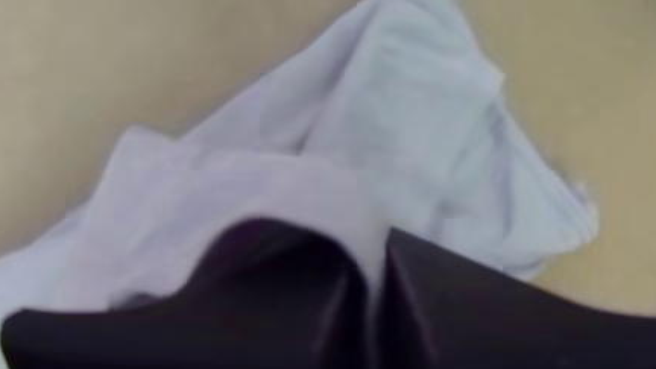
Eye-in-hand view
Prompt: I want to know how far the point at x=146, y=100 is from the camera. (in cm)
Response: 26.6 cm.

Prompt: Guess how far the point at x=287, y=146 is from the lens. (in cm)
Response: 27.9 cm.

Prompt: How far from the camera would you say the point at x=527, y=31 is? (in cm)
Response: 35.9 cm.

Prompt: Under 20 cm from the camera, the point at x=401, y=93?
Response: No.

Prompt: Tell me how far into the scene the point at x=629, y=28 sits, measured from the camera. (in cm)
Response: 40.4 cm.

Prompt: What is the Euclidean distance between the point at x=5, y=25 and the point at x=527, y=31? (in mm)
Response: 353 mm.

